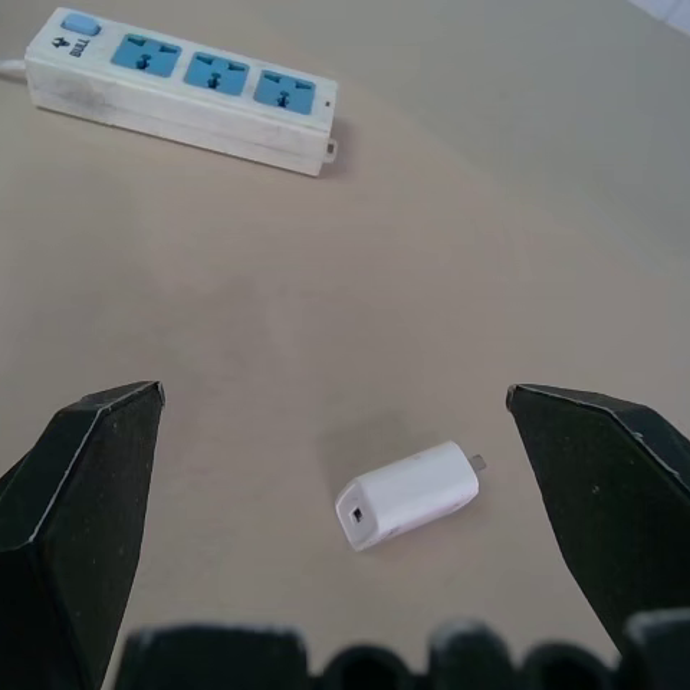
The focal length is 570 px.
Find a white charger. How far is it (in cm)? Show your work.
Position in the image: (388, 502)
Edges: (399, 461), (425, 523)
Span in the image = √((425 − 399)² + (523 − 461)²) = 67 px
Real span ≈ 2.6 cm
Distance from the camera = focal length × real span ÷ span in the image = 570 × 2.6 ÷ 67 = 22.1 cm
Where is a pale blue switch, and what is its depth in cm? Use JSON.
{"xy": [91, 29], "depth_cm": 31.3}
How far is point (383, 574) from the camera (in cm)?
22.3
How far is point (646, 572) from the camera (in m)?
0.068
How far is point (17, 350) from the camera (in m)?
0.245
